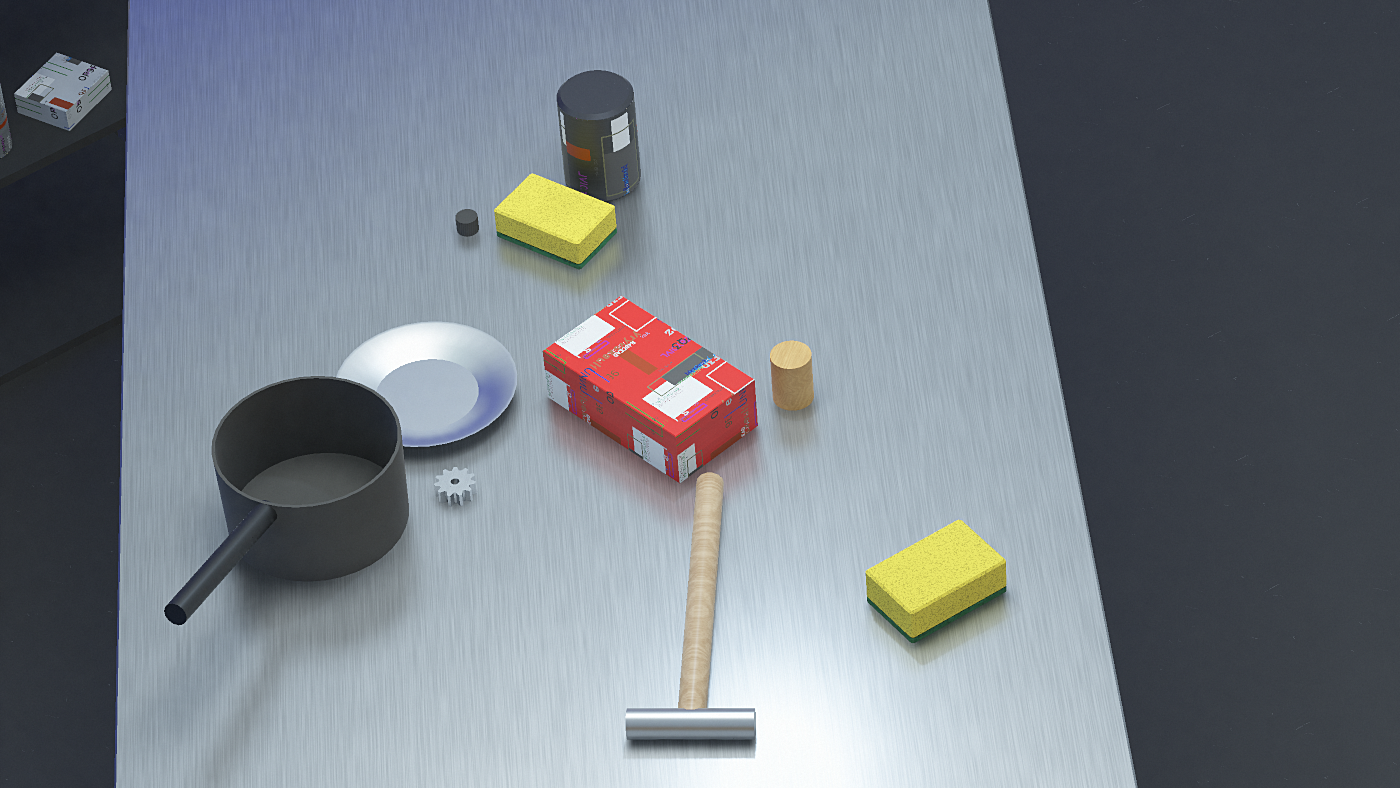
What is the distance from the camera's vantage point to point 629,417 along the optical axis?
445.8cm

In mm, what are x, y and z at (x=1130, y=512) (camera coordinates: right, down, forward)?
(499, 137, 5703)

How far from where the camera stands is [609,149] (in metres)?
4.700

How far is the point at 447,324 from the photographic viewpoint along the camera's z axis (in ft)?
15.110

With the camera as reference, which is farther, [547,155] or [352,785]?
[547,155]

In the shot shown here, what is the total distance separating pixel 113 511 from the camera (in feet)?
19.052

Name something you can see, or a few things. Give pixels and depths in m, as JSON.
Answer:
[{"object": "plate", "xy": [436, 378], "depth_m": 4.572}, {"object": "hammer", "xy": [697, 642], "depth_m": 4.272}]

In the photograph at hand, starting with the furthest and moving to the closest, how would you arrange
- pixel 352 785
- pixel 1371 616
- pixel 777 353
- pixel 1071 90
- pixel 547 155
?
pixel 1071 90
pixel 1371 616
pixel 547 155
pixel 777 353
pixel 352 785

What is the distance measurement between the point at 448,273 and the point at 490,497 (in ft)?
1.026

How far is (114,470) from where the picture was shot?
5.858m

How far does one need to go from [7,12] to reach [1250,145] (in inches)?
61.09

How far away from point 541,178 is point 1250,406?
1.377 meters

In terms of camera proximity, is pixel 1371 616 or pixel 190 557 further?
pixel 1371 616

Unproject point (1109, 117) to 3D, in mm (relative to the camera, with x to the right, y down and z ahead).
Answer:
(518, -350, 6224)

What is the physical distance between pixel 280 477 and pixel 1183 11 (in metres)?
2.211

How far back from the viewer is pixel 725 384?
446.1 cm

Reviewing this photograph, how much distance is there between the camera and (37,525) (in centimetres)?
579.7

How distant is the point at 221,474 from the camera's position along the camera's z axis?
4362 millimetres
